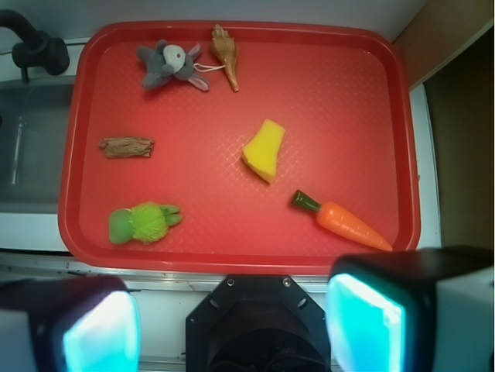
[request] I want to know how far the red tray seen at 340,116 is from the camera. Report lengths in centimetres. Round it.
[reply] 31 centimetres or so.
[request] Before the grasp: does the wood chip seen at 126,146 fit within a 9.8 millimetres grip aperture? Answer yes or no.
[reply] no
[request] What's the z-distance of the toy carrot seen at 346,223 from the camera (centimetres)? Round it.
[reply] Around 28 centimetres.
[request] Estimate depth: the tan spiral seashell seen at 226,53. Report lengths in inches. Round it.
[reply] The tan spiral seashell seen at 226,53 sits about 12 inches away.
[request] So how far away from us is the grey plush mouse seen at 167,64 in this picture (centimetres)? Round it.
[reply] It's roughly 28 centimetres from the lens.
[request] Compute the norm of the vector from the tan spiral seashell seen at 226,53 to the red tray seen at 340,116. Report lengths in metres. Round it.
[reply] I get 0.16 metres.
